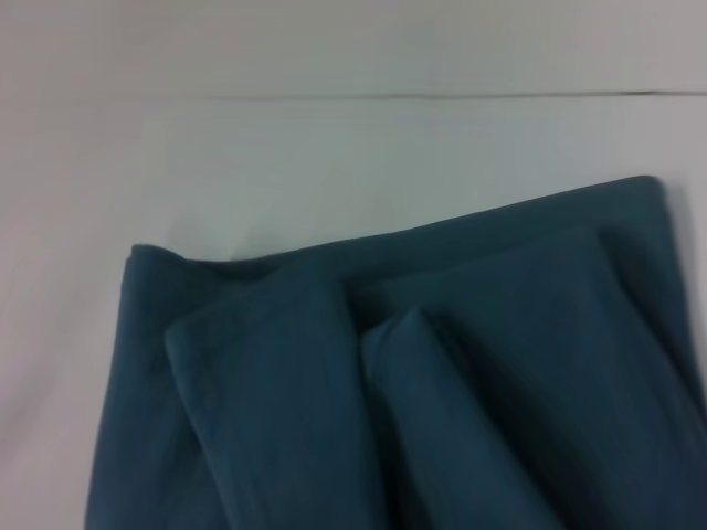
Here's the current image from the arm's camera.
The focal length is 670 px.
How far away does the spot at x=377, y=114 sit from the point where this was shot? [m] Estimated at 0.412 m.
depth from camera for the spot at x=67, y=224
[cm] I'd estimate 50.8 cm.
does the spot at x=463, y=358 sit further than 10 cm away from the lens yes
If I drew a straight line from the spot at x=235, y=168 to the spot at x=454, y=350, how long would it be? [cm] That's roughly 22.1 cm.
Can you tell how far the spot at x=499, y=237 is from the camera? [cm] That's 32.8 cm.
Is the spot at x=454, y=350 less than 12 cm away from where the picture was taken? no
